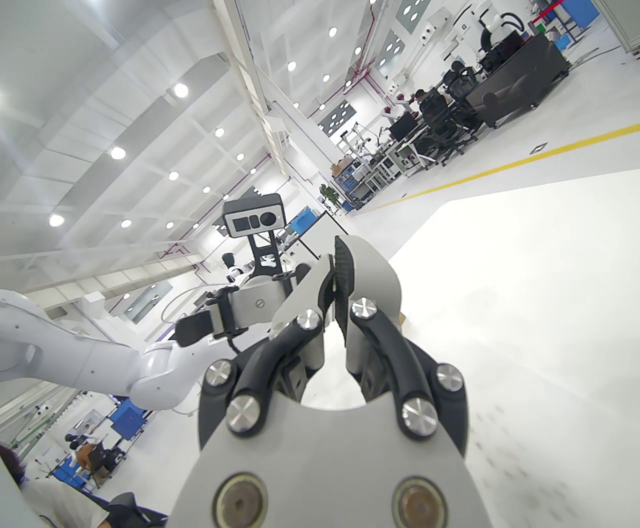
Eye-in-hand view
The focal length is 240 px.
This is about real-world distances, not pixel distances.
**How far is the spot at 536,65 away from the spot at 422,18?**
4.60 m.

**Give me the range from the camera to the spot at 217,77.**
3.66 m.

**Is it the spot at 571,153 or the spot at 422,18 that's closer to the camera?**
The spot at 571,153.

